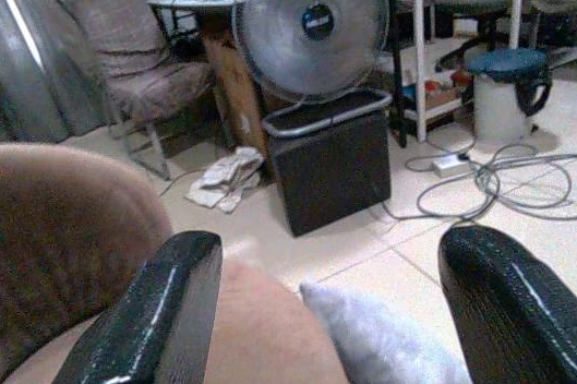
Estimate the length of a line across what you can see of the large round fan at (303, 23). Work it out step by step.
True span ≈ 45.5 cm
Edge pixels: (232, 23), (387, 23)
Apparent span = 387 - 232 = 155 px
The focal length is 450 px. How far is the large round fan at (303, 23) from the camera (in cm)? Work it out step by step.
Depth = focal length × true span / apparent span = 450 × 45.5 / 155 = 132.1 cm
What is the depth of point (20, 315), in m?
0.670
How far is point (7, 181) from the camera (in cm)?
64.8
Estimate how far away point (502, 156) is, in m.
1.597
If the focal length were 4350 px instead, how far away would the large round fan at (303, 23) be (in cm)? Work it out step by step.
Depth = focal length × true span / apparent span = 4350 × 45.5 / 155 = 1276.9 cm
